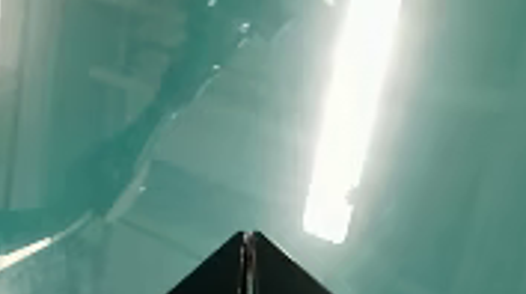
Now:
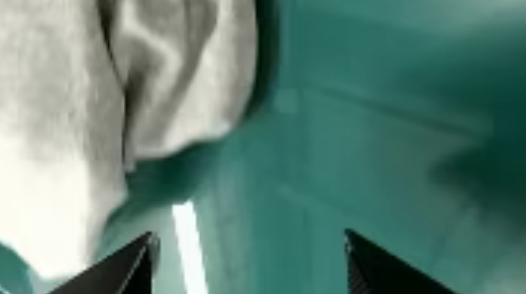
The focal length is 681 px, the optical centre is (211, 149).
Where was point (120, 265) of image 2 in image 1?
on the gripper
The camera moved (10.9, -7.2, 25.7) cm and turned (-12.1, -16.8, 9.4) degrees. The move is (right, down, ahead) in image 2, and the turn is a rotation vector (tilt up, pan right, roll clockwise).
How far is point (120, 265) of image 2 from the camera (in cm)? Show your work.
In image 1: it moves with the camera, so can't triangulate
Depth ≈ 14.2 cm
